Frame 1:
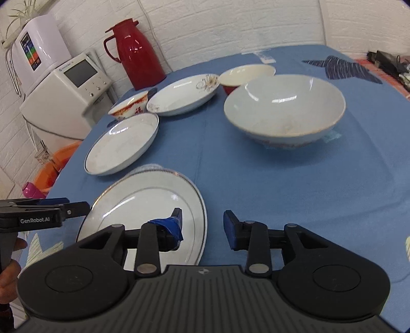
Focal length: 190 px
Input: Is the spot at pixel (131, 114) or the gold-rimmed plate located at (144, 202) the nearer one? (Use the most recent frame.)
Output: the gold-rimmed plate located at (144, 202)
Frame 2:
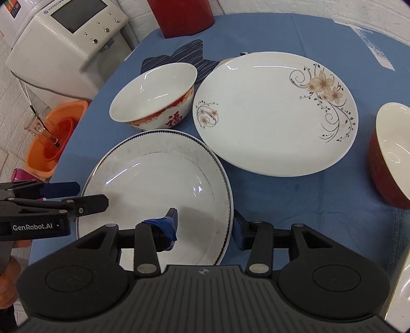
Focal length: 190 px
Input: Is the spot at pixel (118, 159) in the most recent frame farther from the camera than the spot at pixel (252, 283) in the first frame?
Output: yes
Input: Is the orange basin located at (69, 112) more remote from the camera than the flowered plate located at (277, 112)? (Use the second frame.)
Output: yes
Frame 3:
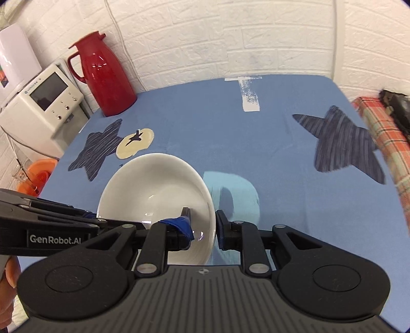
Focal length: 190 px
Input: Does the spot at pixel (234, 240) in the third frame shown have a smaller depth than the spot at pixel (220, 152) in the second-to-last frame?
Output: yes
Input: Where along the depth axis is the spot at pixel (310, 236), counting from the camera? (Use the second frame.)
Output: about 0.075 m
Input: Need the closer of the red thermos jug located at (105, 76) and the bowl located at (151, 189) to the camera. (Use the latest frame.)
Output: the bowl
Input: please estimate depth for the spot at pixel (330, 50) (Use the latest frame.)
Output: about 0.413 m
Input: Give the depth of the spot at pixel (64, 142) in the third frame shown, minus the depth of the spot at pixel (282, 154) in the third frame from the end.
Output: 0.395 m
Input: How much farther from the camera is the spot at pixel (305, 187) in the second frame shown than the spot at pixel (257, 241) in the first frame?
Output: 0.086 m
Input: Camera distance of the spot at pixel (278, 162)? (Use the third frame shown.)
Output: about 0.312 m
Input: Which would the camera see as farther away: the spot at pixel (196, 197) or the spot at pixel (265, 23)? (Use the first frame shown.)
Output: the spot at pixel (265, 23)
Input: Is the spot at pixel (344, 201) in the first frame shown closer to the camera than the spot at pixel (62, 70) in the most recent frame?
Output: yes
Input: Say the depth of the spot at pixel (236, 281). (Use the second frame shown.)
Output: about 0.051 m
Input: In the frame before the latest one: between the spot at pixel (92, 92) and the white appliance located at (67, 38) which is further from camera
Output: the spot at pixel (92, 92)
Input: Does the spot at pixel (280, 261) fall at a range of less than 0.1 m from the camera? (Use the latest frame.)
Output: yes
